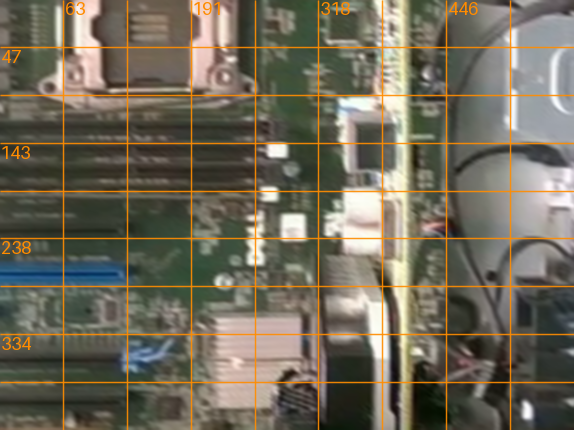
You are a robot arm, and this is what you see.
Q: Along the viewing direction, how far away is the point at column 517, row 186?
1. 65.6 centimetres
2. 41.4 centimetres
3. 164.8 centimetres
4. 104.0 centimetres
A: 2
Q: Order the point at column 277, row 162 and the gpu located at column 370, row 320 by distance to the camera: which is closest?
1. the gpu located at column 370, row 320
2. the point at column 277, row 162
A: 1
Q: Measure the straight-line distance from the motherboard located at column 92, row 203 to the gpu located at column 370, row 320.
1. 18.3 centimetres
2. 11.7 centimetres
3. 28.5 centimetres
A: 3
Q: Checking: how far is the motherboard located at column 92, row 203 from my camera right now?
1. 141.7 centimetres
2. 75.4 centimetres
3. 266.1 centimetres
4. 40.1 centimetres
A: 4
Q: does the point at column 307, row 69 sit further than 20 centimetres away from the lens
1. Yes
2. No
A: 1
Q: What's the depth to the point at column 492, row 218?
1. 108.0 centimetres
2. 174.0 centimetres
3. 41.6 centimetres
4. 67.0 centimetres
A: 3
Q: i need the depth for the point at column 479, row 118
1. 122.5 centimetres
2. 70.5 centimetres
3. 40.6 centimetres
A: 3
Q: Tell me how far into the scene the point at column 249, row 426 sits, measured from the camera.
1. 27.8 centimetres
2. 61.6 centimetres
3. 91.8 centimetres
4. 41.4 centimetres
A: 4
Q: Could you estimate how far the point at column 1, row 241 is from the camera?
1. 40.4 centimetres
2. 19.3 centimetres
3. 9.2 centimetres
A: 1
